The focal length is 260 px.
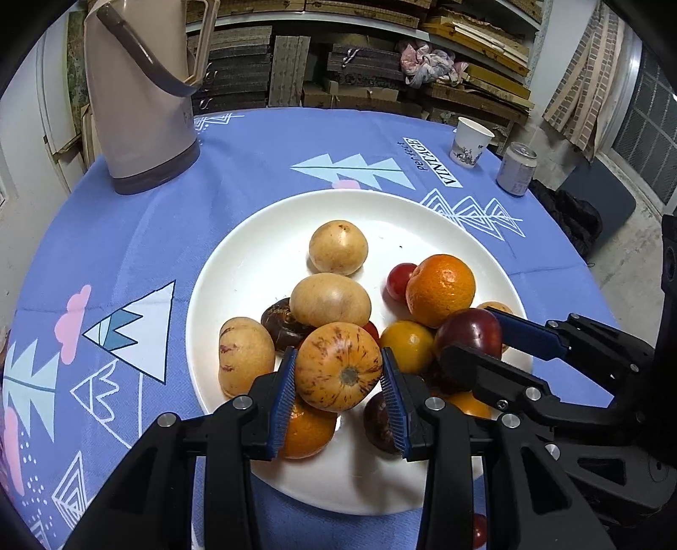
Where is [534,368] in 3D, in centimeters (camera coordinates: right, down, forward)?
(18.8, 7.8, 19.2)

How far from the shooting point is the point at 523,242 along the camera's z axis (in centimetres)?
30.2

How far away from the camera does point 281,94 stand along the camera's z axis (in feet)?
3.256

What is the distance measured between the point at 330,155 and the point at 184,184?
0.693 feet

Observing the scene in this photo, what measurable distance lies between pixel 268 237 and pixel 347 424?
0.512 ft

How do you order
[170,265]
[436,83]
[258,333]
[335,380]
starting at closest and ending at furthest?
[335,380] < [258,333] < [170,265] < [436,83]

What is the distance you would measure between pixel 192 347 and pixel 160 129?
0.968ft

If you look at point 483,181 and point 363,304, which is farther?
point 483,181

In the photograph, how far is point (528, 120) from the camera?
1.060 meters

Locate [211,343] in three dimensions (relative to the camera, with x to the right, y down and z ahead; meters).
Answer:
(-0.081, 0.035, 0.147)

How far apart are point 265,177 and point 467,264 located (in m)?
0.255

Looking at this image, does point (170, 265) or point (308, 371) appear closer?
point (308, 371)

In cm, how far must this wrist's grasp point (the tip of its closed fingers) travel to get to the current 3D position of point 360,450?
6.8

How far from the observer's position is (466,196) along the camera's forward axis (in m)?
0.343

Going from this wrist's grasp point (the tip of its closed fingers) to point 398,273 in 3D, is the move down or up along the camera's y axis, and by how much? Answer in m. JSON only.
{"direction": "up", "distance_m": 0.046}

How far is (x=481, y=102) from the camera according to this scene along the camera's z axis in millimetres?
980

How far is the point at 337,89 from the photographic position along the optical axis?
99.2 centimetres

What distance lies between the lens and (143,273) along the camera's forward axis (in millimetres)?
197

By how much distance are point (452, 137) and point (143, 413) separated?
0.709m

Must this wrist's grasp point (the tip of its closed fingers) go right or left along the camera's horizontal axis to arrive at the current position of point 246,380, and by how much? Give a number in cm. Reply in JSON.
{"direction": "left", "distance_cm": 4.6}

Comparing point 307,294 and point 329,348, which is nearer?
point 329,348

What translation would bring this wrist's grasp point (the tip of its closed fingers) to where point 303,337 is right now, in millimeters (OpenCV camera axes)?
(-22, -5, 23)

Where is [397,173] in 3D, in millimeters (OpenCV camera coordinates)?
(83, -165, 344)

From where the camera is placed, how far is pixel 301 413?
0.373 feet

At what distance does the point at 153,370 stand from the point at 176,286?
7.7 cm

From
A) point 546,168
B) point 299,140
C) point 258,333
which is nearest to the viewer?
point 258,333

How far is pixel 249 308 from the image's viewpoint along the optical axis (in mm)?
183
